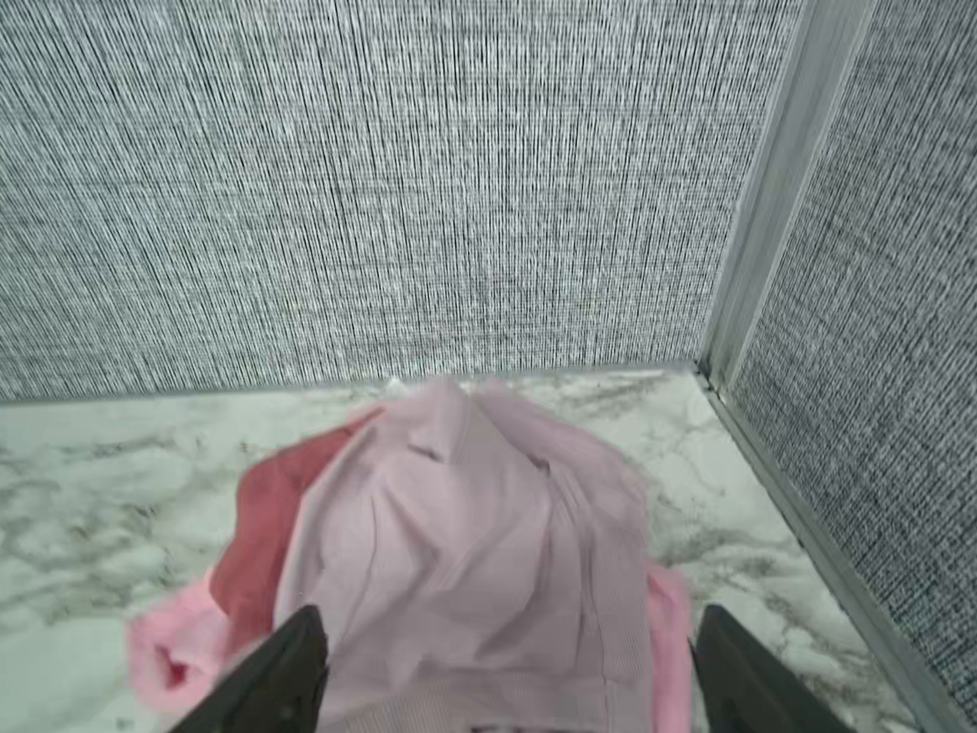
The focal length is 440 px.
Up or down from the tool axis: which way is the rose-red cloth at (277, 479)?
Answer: down
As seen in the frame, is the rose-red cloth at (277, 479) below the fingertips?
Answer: no
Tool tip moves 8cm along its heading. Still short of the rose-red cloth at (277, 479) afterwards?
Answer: yes
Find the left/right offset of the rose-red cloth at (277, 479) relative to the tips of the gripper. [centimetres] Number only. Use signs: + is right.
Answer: -15.0
